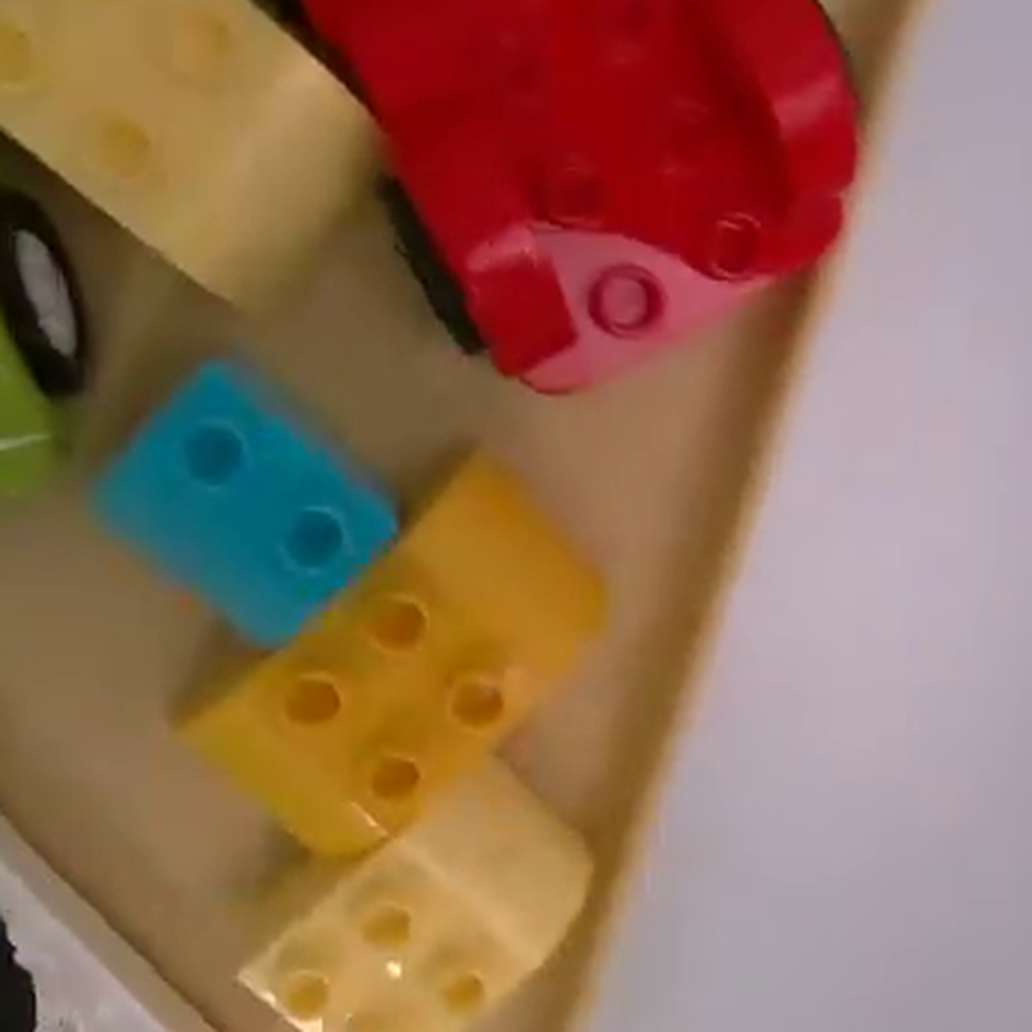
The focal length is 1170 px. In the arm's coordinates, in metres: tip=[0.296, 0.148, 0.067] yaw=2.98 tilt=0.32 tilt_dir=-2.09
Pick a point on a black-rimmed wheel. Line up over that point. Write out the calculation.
Black-rimmed wheel: at (37, 287)
Going straight down, the gripper lands at: (508, 711)
Error right in the picture ≈ -0.061 m
Error up in the picture ≈ 0.060 m
Picture right, in the arm's axes = (cos(yaw), sin(yaw)) = (cos(2.98), sin(2.98)) = (-0.987, 0.161)
Picture up, in the arm's axes = (-sin(yaw), cos(yaw)) = (-0.161, -0.987)
Move = error right × picture right + error up × picture up = -0.061 × (-0.987, 0.161) + 0.060 × (-0.161, -0.987) = (0.051, -0.069) m
Target = tip + move = (0.296, 0.148) + (0.051, -0.069) = (0.347, 0.079) m
Length of the move = √(0.051² + (-0.069)²) = 0.086 m
Lined up to begin with (within 0.02 m)? 0.086 ≥ 0.02, so no
